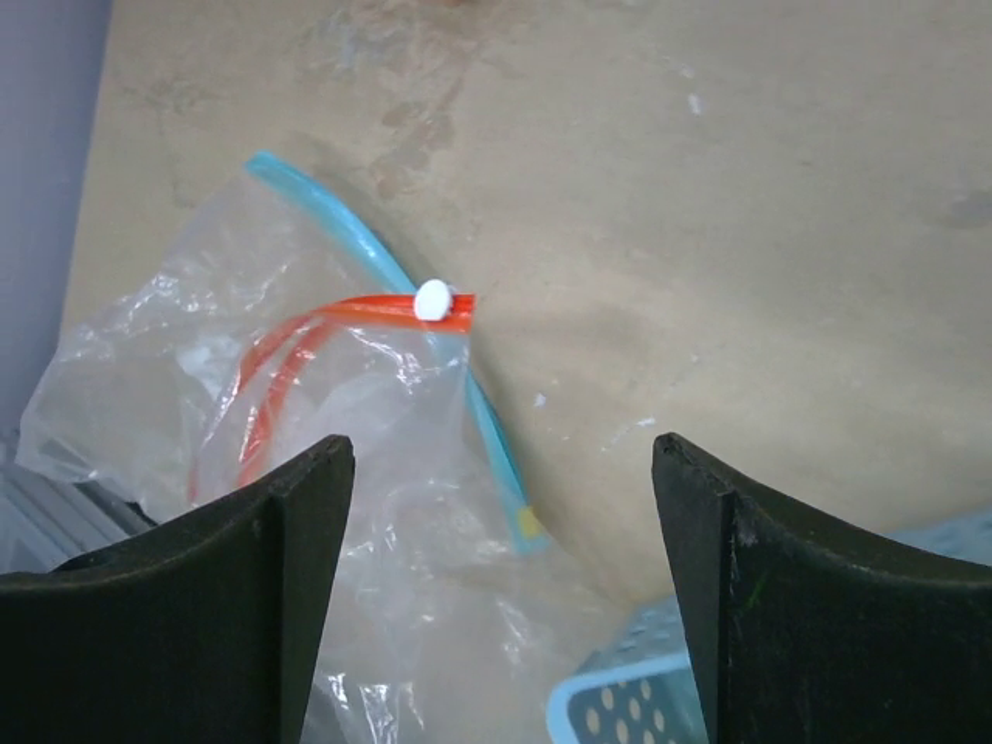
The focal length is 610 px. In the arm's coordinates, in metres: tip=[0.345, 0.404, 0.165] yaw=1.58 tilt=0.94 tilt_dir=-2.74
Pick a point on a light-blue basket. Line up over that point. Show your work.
Light-blue basket: pixel (631, 693)
Where the gripper would land: (655, 398)
Offset right in the image ≈ 0.000 m
Offset up in the image ≈ -0.124 m
Image right, in the arm's axes = (cos(yaw), sin(yaw)) = (cos(1.58), sin(1.58)) = (-0.009, 1.000)
Image up, in the arm's axes = (-sin(yaw), cos(yaw)) = (-1.000, -0.009)
Move = offset right × image right + offset up × image up = 0.000 × (-0.009, 1.000) + (-0.124) × (-1.000, -0.009) = (0.124, 0.001) m
Target = tip + move = (0.345, 0.404) + (0.124, 0.001) = (0.469, 0.405) m
Length of the move = √(0.124² + 0.001²) = 0.124 m
Lined up to begin with (within 0.02 m)? 0.124 ≥ 0.02, so no
